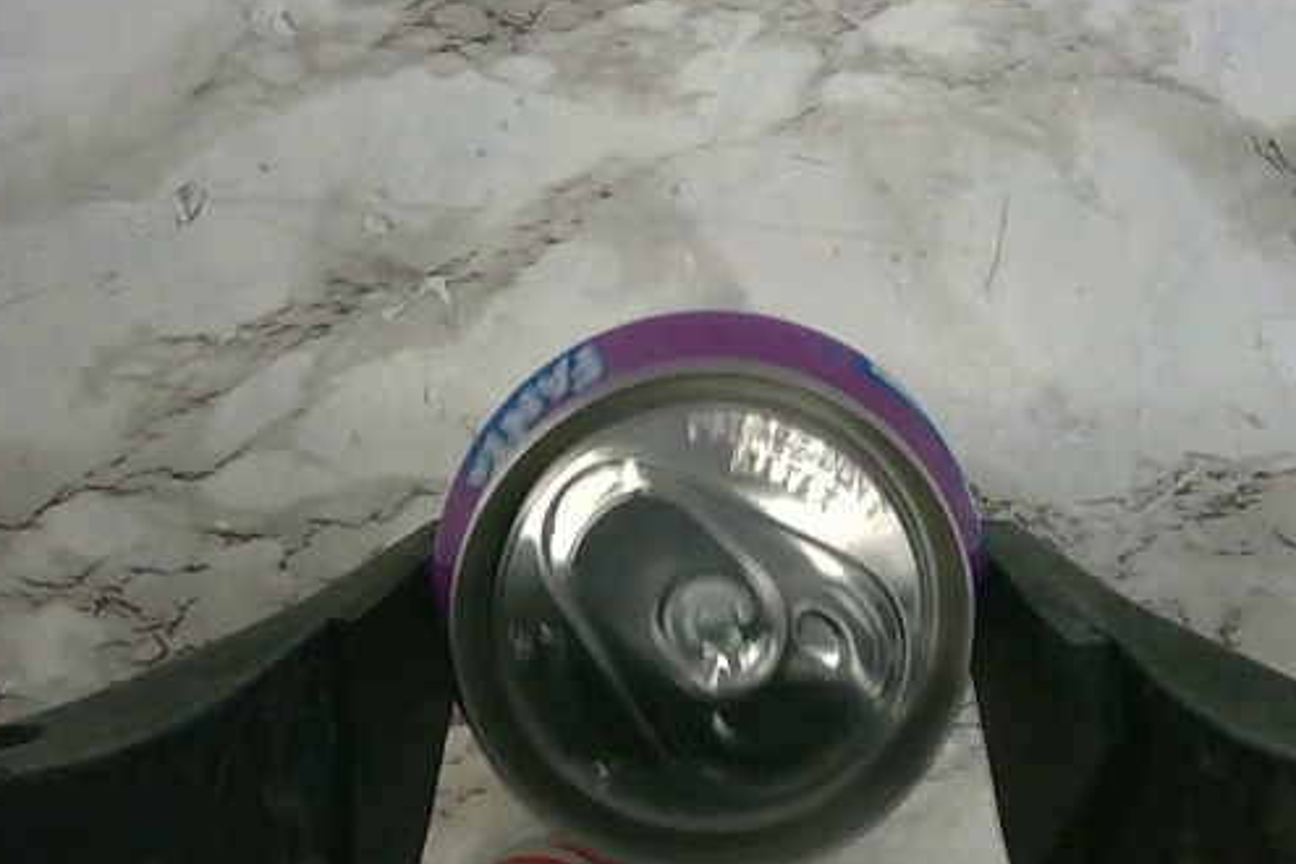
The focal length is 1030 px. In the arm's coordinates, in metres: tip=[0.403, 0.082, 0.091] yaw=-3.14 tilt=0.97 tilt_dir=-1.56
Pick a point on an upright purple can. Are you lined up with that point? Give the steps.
Upright purple can: pixel (710, 595)
Going straight down, the gripper lands at: (717, 539)
Error right in the image ~ 0.001 m
Error up in the image ~ -0.006 m
Image right, in the arm's axes = (cos(yaw), sin(yaw)) = (cos(-3.14), sin(-3.14)) = (-1.000, -0.002)
Image up, in the arm's axes = (-sin(yaw), cos(yaw)) = (0.002, -1.000)
Move = error right * image right + error up * image up = 0.001 * (-1.000, -0.002) + (-0.006) * (0.002, -1.000) = (-0.001, 0.006) m
New position = tip + move = (0.403, 0.082) + (-0.001, 0.006) = (0.402, 0.088) m
Length of the move = sqrt((-0.001)**2 + 0.006**2) = 0.006 m
Lined up (within 0.02 m)? 0.006 < 0.02, so yes
